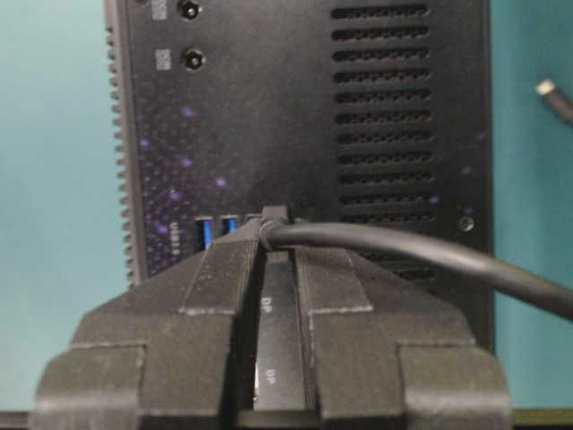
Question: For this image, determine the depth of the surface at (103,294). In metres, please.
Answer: That's 0.402m.

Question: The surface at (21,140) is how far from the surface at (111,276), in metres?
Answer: Around 0.109m.

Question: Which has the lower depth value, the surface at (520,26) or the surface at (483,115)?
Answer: The surface at (483,115) is in front.

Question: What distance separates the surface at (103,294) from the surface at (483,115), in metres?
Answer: 0.295m or so.

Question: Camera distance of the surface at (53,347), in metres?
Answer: The surface at (53,347) sits about 0.408m away.

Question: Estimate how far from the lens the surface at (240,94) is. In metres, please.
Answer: I'd say 0.193m.

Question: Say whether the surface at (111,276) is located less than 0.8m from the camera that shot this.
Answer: Yes.

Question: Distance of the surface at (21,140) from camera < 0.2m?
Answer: No.

